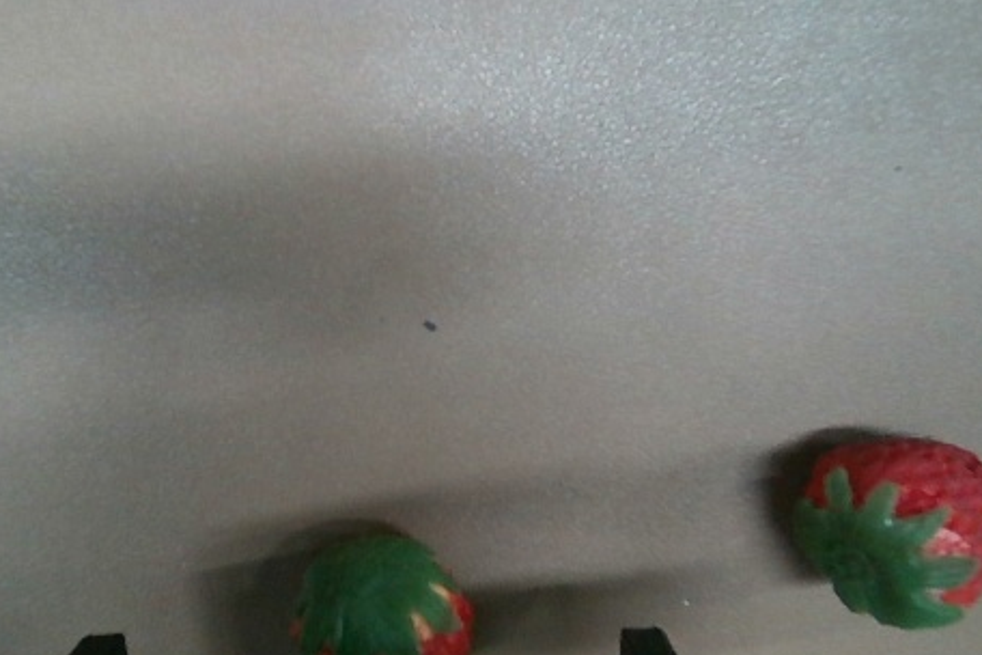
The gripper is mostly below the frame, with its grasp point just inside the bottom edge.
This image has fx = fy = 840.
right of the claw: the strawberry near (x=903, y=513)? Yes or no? Yes.
